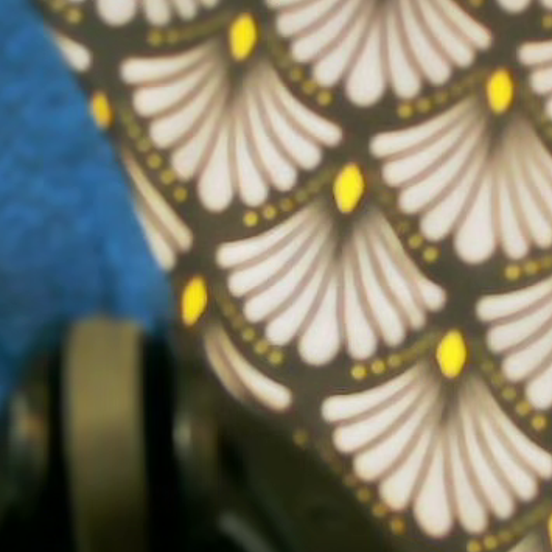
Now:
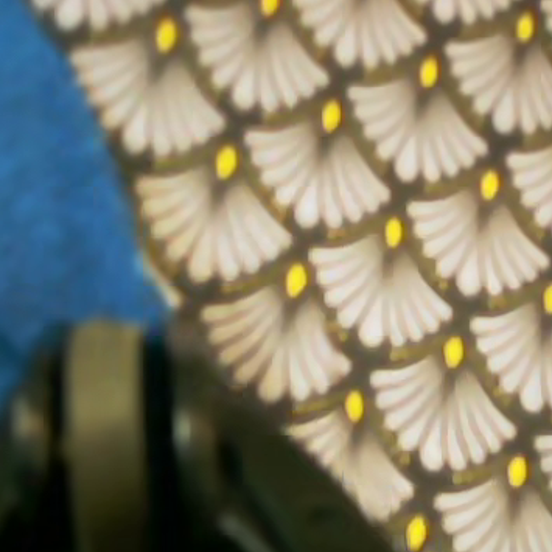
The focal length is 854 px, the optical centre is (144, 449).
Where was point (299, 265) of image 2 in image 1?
[354, 165]
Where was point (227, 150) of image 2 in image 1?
[249, 8]
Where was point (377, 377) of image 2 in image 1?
[482, 307]
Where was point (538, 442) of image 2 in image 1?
out of view
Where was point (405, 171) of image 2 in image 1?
[510, 5]
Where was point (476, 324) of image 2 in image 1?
out of view
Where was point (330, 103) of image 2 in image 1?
out of view
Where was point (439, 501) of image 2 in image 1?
out of view
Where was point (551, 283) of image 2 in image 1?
out of view
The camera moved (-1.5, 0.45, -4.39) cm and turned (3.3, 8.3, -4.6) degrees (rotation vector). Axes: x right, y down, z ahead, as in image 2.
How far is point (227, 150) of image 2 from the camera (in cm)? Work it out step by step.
Same point in image 1: (249, 8)
Lens distortion: small
Corrected for the turn = (249, 8) rotated by (-3.3, -8.3, 4.6) degrees = (155, 77)
Disparity in y = 77 - 150 = -73 px
Pixels from centre = 77 - 449 = -372 px
Depth = (focal length * move down - pixels from centre * move ahead) / disparity = (854 * 0.45 - (-372) * (-4.39)) / (-73) = (384.3 - 1633.08) / (-73) = -1248.78 / (-73) = 17.1 cm
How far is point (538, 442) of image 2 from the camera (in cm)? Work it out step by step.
Same point in image 1: out of view, so can't triangulate
Depth ≈ 17.5 cm
